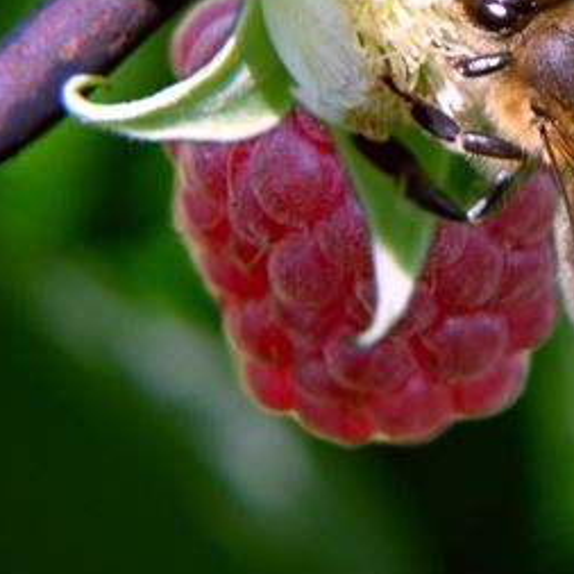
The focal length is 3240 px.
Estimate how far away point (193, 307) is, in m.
0.130
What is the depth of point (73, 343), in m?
0.126
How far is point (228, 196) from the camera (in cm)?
9.4
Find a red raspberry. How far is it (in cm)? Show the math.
Pixel: (327, 293)
Edge pixels: (173, 148), (513, 398)
Size in the image = sqrt((513 - 173)^2 + (398 - 148)^2) = 422 px
Real size ≈ 1.2 cm
Distance from the camera = focal length * real size / size in the image = 3240 * 1.2 / 422 = 9.2 cm
